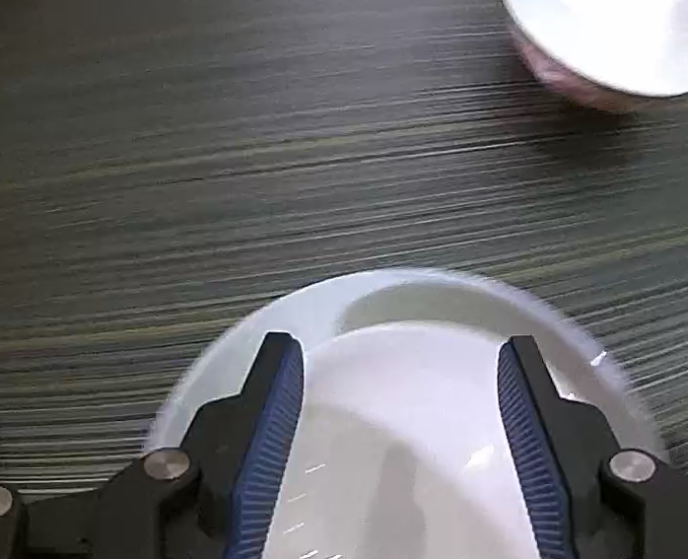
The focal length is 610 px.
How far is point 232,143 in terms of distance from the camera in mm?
261

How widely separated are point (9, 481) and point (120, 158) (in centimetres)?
14.9

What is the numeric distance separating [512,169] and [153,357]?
17.5 centimetres

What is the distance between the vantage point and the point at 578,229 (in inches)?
10.01

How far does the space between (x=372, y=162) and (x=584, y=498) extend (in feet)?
0.672

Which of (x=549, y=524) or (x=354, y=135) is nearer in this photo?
(x=549, y=524)

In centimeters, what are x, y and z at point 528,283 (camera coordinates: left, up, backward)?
(-7.7, -0.3, -24.5)

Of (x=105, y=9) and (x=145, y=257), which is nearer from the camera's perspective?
(x=145, y=257)

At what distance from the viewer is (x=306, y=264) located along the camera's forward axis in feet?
0.800

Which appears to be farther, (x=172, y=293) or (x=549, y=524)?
(x=172, y=293)

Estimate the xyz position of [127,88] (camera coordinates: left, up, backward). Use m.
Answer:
(0.107, 0.089, -0.270)

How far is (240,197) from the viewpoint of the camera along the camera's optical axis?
253 mm

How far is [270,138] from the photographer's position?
263mm

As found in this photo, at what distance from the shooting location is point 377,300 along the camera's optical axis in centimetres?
18.1

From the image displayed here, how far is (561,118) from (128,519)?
10.46 inches

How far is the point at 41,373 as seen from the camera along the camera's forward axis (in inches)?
8.76

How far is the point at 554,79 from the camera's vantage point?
251 mm

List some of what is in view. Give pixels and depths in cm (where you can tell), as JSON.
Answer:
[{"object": "white bowl", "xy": [409, 532]}, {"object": "wider white plate", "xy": [567, 335], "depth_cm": 17.1}, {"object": "dark striped table", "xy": [232, 99], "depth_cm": 27.0}]
